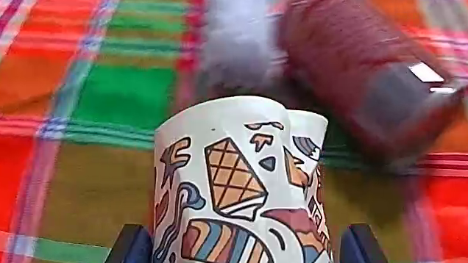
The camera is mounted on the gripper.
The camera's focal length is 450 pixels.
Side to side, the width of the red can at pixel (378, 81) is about 5cm.
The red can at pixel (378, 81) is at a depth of 18cm.
